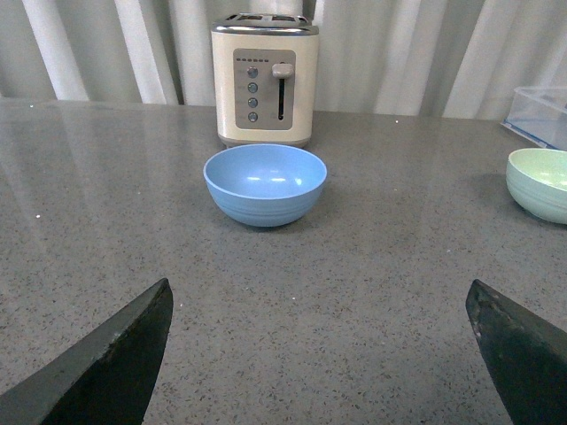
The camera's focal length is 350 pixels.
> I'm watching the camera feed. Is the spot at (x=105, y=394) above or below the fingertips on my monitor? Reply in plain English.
In the picture, the spot at (x=105, y=394) is below the fingertips.
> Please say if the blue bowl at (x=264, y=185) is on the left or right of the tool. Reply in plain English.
To bring the tool in line with the blue bowl, nudge it left.
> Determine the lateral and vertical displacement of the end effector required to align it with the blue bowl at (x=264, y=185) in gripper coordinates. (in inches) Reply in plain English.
The sideways and vertical offset from the gripper's axis to the blue bowl at (x=264, y=185) is 1.3 inches left and 4.7 inches down.
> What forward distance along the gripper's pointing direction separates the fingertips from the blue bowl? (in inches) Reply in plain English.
The approach-axis offset between the TCP and the blue bowl is 13.1 inches.
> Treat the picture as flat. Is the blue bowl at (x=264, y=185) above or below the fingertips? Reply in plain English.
The blue bowl at (x=264, y=185) appears above the fingertips in the picture.
